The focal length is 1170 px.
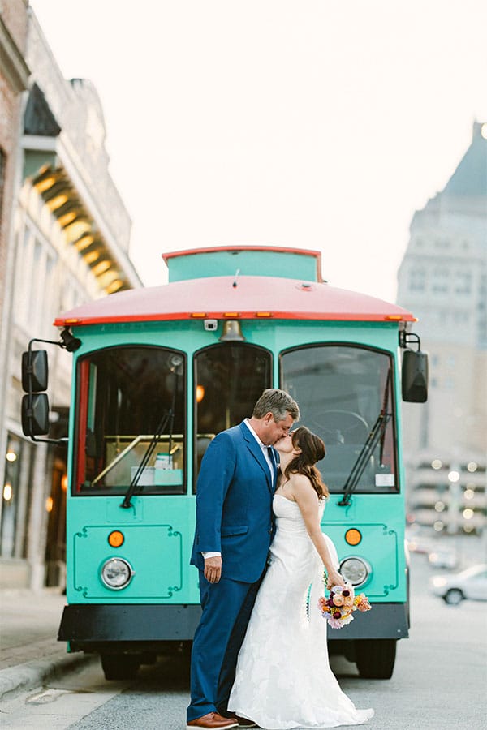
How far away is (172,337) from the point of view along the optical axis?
9.24 metres

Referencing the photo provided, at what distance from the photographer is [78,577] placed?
874 cm

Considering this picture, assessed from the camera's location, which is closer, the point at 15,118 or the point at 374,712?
the point at 374,712

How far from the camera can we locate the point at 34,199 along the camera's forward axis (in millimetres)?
20828

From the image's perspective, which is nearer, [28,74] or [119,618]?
[119,618]

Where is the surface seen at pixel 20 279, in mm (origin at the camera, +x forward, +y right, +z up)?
(20172, -3843, 1477)

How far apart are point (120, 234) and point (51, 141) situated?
947 cm

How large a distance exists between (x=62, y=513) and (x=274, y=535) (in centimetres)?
1943

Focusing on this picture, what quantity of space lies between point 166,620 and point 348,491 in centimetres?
166

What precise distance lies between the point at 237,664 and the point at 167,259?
558cm

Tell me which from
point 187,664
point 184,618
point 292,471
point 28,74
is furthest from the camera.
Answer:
point 28,74

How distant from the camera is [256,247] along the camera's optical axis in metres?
11.0

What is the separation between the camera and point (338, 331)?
9.20 meters

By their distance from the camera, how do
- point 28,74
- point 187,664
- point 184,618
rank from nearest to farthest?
point 184,618 < point 187,664 < point 28,74

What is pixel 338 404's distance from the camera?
909cm

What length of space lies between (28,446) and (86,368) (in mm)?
12970

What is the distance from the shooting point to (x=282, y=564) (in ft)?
21.7

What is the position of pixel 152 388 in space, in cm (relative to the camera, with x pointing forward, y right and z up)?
(933, -72, -19)

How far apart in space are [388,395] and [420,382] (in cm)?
33

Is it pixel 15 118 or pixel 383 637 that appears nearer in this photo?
pixel 383 637

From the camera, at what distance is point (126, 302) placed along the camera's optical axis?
30.8 ft

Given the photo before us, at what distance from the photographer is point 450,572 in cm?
7262

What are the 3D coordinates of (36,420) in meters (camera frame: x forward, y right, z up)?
(8.82, -1.56, -0.42)
